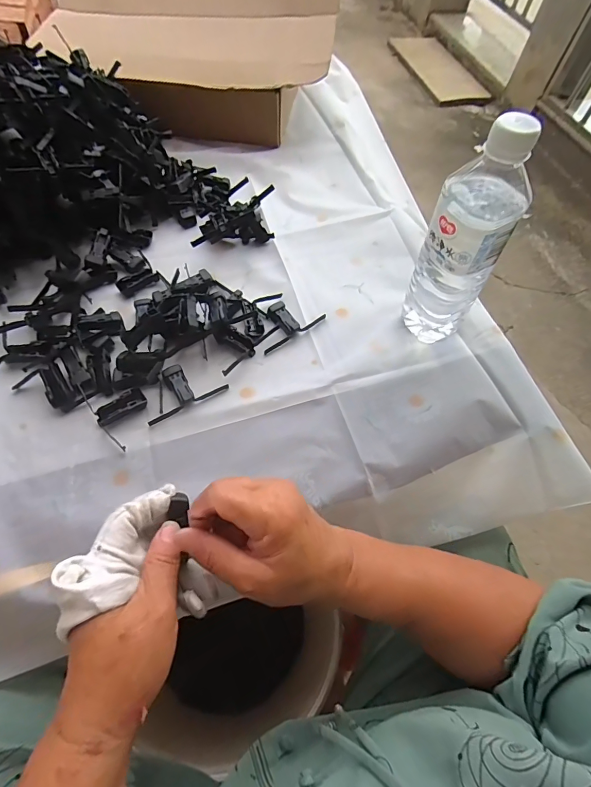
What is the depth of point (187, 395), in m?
0.39
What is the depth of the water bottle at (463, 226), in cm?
36.3
